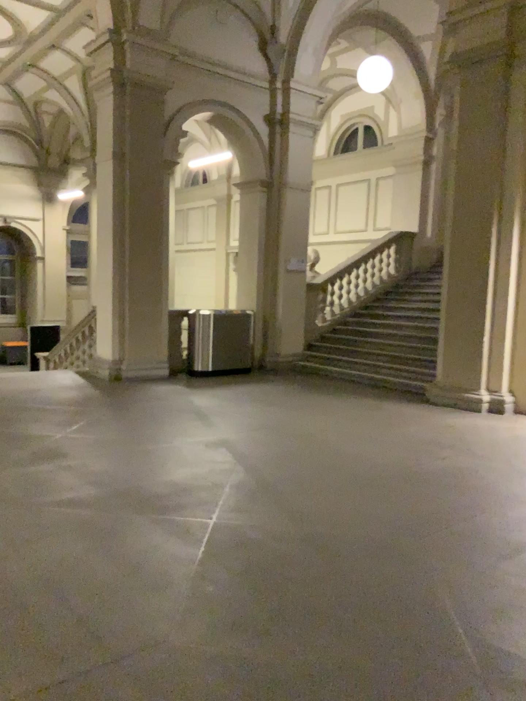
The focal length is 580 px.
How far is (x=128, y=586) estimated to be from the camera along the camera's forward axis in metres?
2.62

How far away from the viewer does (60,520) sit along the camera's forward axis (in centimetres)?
331

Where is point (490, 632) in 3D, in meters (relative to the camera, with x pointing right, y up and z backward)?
(0.93, -1.18, -2.38)

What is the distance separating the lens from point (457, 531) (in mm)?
3387

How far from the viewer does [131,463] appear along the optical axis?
441 centimetres

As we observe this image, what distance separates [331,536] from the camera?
3246 millimetres

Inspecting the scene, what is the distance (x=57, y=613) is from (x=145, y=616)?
362 millimetres

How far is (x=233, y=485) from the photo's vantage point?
4.03 meters

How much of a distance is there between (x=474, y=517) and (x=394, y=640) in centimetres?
152

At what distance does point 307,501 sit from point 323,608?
4.19ft

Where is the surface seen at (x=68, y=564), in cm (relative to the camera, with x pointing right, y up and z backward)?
(-93, -106, -281)

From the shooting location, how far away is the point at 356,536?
326 centimetres

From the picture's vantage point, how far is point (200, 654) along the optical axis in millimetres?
2166

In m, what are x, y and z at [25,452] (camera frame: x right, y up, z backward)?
(-1.85, -0.85, -4.56)

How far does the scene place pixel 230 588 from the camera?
2.64 metres
